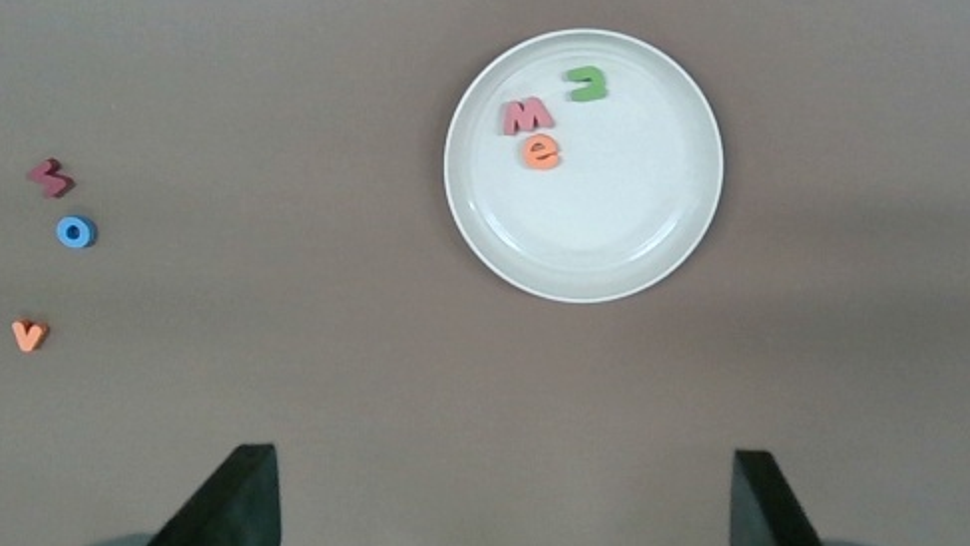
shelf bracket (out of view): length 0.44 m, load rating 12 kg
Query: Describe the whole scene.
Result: A pale round plate sits on a plain grey-brown surface with a few colourful letter shapes on it. More letter shapes lie on the surface at the left. Two dark gripper fingers show at the bottom edge.
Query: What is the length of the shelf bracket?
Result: The shelf bracket is 0.44 m long.
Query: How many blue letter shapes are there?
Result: One
Query: From fingertips to the beige plate seen at <600, 226>, what's the distance? I need it in centimeters.
Result: 41.7cm
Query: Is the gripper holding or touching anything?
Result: No, nothing
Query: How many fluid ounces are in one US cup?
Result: 8 fluid ounces
